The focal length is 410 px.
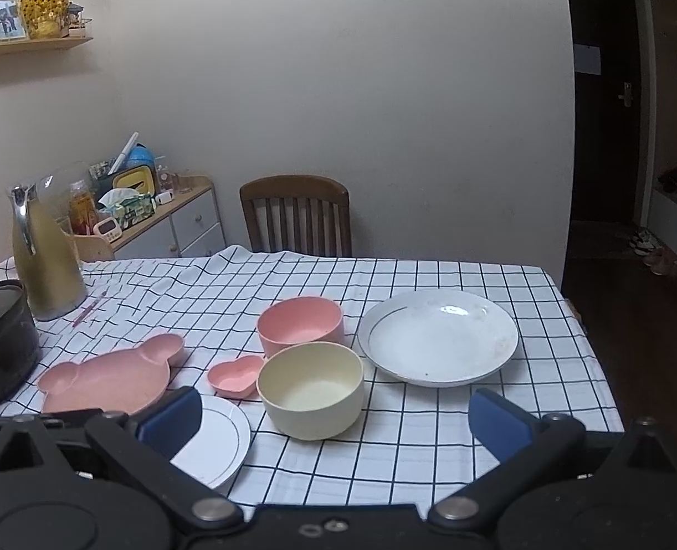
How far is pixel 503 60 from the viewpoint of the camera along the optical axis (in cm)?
109.8

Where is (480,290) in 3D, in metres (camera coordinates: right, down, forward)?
(0.229, 0.024, 0.642)

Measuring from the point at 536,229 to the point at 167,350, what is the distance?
1244 mm

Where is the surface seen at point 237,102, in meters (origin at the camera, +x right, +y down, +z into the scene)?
(-0.351, -0.609, 1.336)

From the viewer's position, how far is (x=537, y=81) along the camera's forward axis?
3.610 feet

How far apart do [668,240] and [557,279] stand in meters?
1.613

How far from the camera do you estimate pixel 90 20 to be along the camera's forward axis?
3.414 feet

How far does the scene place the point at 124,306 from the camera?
0.711m

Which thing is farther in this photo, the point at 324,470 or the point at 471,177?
the point at 471,177

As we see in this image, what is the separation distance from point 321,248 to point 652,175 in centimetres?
253.3

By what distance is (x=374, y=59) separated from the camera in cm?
118.9

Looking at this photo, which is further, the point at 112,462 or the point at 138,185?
the point at 138,185

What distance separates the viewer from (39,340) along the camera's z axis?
2.073ft

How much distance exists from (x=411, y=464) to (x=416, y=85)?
116.2cm

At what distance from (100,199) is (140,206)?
13.2cm

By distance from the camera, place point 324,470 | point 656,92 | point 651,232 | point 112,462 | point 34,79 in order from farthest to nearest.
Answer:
point 651,232
point 656,92
point 34,79
point 324,470
point 112,462

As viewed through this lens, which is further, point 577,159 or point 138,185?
point 577,159

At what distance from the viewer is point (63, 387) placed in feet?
1.592

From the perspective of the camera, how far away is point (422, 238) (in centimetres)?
143.5

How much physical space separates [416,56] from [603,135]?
2096 millimetres

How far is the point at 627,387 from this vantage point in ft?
4.238

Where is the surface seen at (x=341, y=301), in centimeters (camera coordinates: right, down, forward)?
(0.5, 4.2, 65.9)

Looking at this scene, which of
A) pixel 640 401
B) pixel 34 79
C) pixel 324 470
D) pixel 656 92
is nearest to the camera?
pixel 324 470
